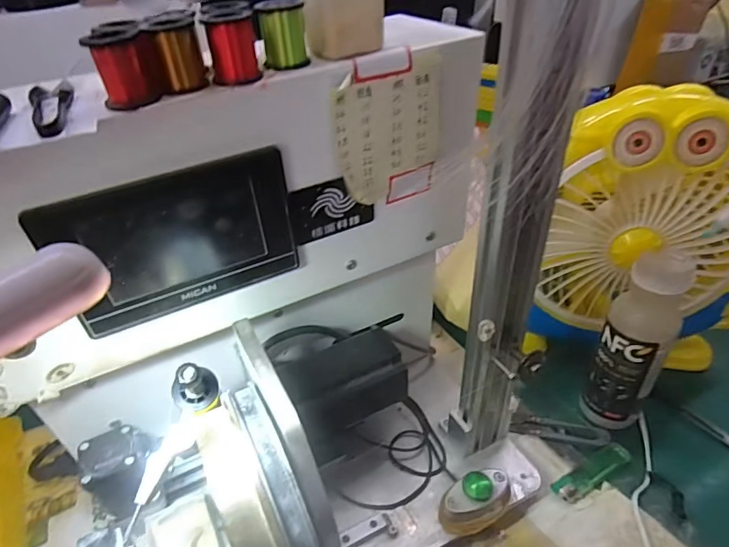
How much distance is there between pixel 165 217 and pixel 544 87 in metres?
0.206

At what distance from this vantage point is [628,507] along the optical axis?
1.238ft

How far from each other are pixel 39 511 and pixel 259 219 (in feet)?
1.226

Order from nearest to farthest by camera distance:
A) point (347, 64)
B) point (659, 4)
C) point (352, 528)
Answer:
1. point (347, 64)
2. point (352, 528)
3. point (659, 4)

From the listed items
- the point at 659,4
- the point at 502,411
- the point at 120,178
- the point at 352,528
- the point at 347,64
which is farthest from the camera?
the point at 659,4

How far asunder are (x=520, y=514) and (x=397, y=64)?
14.42 inches

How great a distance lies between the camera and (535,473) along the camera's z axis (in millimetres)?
399

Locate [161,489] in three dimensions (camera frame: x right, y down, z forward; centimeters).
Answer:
(-16.8, 17.9, 36.4)

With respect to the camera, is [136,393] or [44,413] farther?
[136,393]

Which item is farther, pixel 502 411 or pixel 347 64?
pixel 502 411

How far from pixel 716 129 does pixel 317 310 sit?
34.4cm

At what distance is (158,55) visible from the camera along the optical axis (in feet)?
0.753

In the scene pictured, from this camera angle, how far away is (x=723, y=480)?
413mm

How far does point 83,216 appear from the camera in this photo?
23.5 cm

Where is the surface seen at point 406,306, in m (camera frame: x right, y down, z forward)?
(0.041, 0.034, 0.464)

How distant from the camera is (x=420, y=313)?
475 mm

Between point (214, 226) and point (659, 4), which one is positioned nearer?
point (214, 226)

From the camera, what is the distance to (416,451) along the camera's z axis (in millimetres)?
421

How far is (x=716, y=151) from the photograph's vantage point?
0.382m

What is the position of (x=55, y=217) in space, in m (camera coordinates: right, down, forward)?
(-0.157, -0.028, 0.228)

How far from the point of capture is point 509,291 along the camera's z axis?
1.026 feet

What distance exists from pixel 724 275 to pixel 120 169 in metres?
0.496

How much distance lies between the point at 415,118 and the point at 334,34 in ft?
0.234
